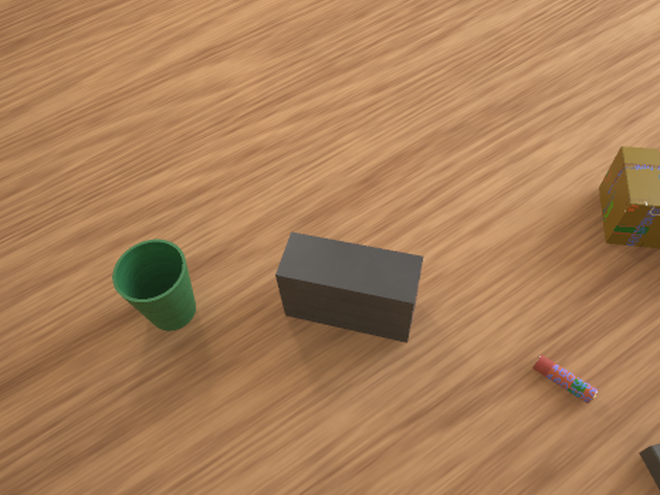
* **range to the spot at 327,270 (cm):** 47
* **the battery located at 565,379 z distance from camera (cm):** 47
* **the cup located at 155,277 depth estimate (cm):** 53
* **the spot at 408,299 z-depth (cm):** 45
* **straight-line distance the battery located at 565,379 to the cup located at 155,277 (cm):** 38
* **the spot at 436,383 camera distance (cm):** 49
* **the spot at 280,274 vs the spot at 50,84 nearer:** spot at 280,274
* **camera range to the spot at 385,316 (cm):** 48
